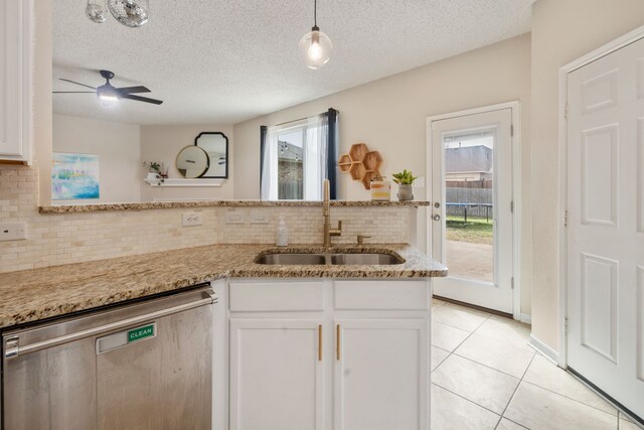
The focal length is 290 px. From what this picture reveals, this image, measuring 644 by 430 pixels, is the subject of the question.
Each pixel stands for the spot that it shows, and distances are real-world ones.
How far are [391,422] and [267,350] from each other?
0.59 meters

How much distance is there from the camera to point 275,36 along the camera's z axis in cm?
267

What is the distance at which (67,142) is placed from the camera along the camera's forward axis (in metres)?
4.95

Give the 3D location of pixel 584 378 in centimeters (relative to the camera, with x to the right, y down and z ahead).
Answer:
(159, 99, 178)

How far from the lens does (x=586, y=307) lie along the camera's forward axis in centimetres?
176

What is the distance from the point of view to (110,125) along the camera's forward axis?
5.38 metres

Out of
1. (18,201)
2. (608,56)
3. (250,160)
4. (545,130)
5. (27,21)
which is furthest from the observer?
(250,160)

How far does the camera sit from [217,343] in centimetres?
118

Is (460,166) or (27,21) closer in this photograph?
(27,21)

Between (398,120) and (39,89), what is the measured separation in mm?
3104

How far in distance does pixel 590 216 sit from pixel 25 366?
258 cm

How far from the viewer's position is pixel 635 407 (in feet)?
4.84

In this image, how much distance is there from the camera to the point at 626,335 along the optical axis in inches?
59.9

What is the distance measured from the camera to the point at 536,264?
219 cm

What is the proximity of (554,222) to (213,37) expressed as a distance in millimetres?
3140

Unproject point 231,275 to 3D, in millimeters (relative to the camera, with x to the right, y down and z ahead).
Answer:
(-361, 242, 1179)

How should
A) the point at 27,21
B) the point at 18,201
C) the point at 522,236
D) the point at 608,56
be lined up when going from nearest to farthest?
1. the point at 27,21
2. the point at 18,201
3. the point at 608,56
4. the point at 522,236

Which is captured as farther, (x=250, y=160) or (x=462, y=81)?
(x=250, y=160)

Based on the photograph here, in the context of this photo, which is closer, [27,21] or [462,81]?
[27,21]

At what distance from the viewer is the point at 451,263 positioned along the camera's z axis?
3.05 meters

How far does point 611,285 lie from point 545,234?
1.80 feet

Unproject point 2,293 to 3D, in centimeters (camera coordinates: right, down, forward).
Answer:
(-99, 24, 91)

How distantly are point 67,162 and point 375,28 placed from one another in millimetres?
5389
